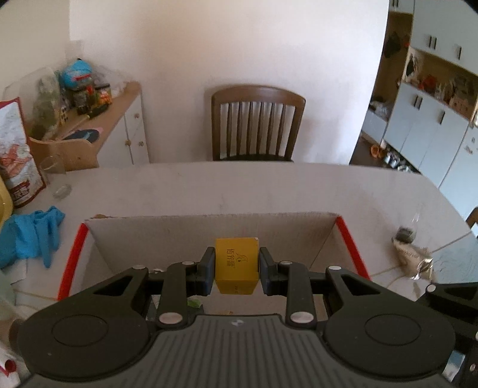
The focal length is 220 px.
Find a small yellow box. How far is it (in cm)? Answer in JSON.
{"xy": [237, 260], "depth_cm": 12.6}
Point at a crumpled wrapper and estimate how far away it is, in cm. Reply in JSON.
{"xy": [412, 254], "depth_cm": 26.9}
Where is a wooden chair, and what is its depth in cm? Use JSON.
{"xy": [258, 125], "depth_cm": 104.3}
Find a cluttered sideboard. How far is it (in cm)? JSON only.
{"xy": [119, 119], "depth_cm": 61.1}
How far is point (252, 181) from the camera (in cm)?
42.9
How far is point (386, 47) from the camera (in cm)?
188.9
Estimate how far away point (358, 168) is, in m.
0.507
